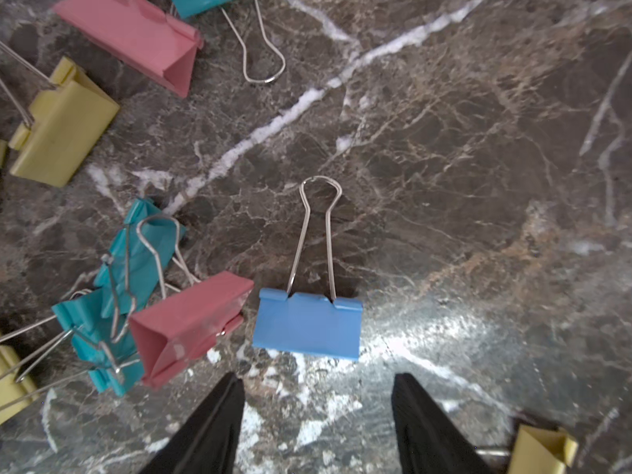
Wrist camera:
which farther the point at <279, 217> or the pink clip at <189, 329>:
the point at <279, 217>
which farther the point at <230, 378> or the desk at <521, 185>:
the desk at <521, 185>
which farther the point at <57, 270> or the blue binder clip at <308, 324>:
the point at <57, 270>
